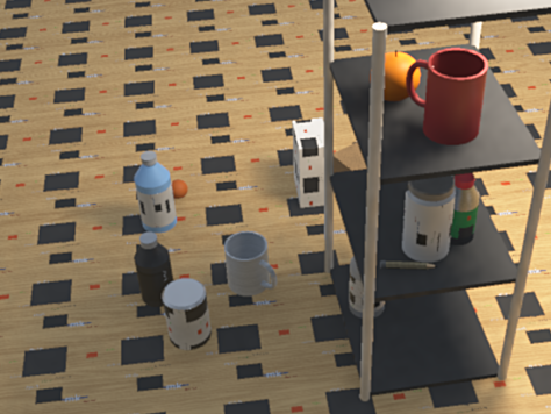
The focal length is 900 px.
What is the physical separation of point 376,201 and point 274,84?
1056 mm

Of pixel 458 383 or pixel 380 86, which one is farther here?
pixel 458 383

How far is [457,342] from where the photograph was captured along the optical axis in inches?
60.22

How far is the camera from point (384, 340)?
5.055 feet

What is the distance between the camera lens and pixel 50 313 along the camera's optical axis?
5.368 ft

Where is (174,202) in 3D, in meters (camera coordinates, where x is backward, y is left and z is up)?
(-1.863, 0.208, 0.008)

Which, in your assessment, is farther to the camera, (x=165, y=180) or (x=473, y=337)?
(x=165, y=180)

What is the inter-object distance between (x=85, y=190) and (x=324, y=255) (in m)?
0.564

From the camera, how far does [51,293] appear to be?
167.5cm

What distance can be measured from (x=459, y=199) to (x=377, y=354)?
332mm

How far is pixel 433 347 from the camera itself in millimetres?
1524

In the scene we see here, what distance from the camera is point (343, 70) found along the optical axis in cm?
137.5

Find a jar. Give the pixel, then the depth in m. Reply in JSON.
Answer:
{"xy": [428, 219], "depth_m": 1.302}

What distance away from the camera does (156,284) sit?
1.600 metres

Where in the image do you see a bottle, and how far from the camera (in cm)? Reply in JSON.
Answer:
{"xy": [152, 269], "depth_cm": 157.5}

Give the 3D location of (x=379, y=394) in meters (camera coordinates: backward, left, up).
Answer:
(-1.463, -0.170, -0.307)

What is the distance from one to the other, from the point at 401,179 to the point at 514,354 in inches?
19.91

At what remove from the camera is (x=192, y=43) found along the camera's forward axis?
2.355 m

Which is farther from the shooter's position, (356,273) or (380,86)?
(356,273)

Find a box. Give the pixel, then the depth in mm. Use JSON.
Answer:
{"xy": [309, 161], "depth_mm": 1759}
